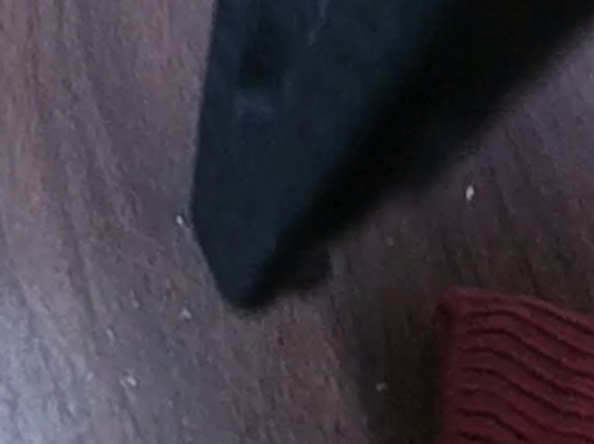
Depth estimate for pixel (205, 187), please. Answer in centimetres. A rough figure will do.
approximately 7 centimetres

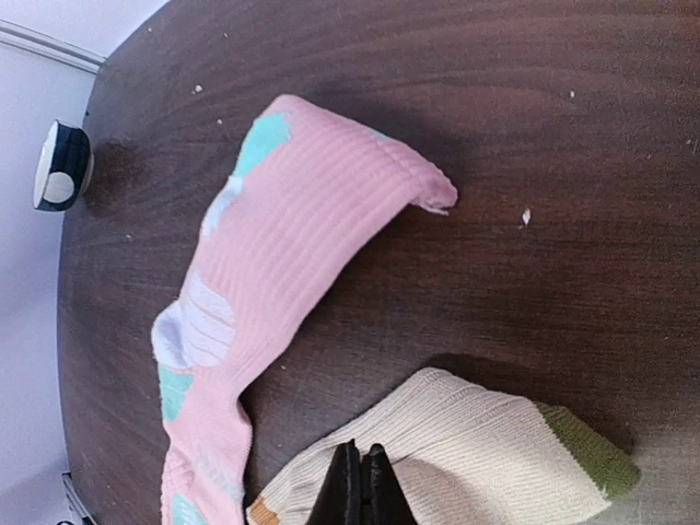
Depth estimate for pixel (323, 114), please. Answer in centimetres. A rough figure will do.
approximately 14 centimetres

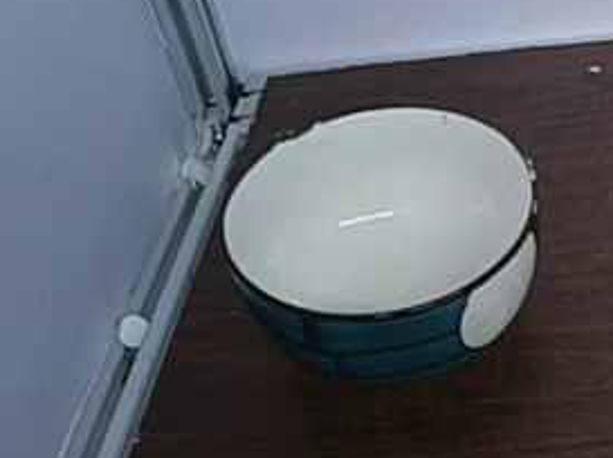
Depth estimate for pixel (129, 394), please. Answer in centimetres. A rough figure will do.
approximately 31 centimetres

